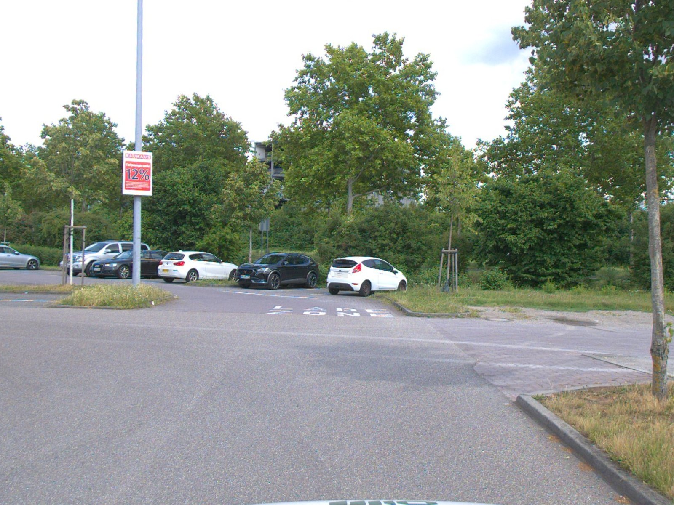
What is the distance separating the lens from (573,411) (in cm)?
616

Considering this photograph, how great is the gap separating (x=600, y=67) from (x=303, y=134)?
42.5m

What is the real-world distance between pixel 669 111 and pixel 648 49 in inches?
26.2

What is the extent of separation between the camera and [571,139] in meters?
35.2

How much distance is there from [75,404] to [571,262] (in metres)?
27.6

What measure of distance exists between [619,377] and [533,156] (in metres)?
34.0

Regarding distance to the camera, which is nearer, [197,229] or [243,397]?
[243,397]

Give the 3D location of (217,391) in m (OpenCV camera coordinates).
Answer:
(-1.27, 1.41, 7.26)

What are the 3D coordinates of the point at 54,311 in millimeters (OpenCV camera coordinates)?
(-6353, 1259, 15434)

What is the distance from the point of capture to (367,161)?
47269 mm

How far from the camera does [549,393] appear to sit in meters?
6.84

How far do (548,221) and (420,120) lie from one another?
1692 cm

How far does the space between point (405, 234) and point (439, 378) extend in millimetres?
27370

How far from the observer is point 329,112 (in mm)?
45139

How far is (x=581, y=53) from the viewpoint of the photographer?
602 cm

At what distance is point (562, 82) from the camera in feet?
22.9

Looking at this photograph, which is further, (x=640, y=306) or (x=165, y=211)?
(x=165, y=211)

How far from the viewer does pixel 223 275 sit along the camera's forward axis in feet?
107

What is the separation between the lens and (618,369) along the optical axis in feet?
27.8

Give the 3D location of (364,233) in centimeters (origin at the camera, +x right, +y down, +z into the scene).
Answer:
(148, -97, 3687)

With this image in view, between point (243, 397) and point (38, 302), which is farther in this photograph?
point (38, 302)

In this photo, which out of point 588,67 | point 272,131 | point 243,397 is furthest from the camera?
point 272,131

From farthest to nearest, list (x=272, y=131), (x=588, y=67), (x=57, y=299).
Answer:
(x=272, y=131) > (x=57, y=299) > (x=588, y=67)
